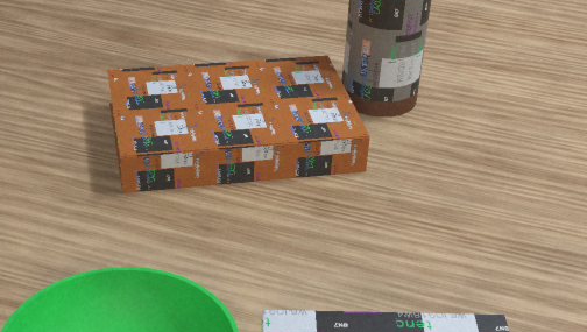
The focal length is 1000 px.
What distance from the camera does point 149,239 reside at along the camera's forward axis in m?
0.694

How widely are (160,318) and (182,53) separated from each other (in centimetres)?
36.7

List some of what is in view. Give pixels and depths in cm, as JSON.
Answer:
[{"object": "book", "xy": [233, 124], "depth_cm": 76.1}]

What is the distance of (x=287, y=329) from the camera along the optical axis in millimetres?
536

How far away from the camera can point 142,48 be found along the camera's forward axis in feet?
3.018

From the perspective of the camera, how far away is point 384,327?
541mm

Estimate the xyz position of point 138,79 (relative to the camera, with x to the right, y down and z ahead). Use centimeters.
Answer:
(-12.5, -6.9, 80.9)

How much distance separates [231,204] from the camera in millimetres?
732

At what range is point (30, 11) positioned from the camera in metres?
0.971

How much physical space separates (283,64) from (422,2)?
127 mm

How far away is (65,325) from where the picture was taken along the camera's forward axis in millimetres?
595

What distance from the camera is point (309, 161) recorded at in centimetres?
75.7

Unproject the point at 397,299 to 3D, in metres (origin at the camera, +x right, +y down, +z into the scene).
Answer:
(0.068, 0.087, 0.656)
